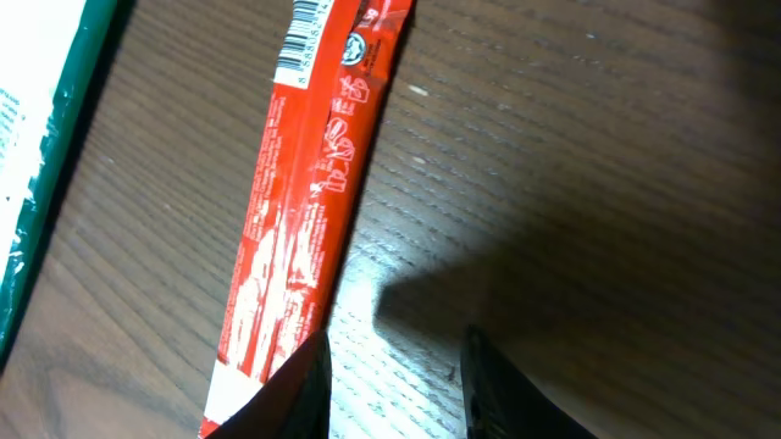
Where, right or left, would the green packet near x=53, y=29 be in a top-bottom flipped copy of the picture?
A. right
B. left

B

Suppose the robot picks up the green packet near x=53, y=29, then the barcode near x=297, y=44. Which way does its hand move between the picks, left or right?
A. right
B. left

A

